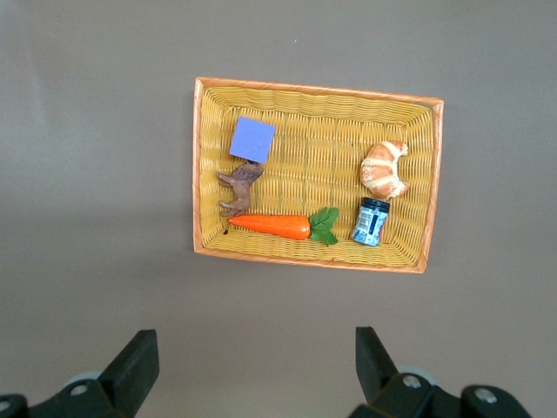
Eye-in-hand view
Operator: Looking at this photo, what's the depth of point (437, 215)? Tell me briefly.
Robot: Its depth is about 610mm.
Operator: Give me the depth of point (55, 238). Tell me briefly.
Robot: Looks like 621mm.
Operator: Is point (46, 207) out past 300mm from the camera? True or false?
Robot: True
Operator: How far does the camera sit from point (536, 30)? Tell me briefly.
Robot: About 566mm.
Operator: the depth at point (330, 332)? Tell me briefly.
Robot: I'd estimate 639mm.
Operator: So how far away from us is point (265, 152) in this picture? Tell me briefly.
Robot: Around 536mm.
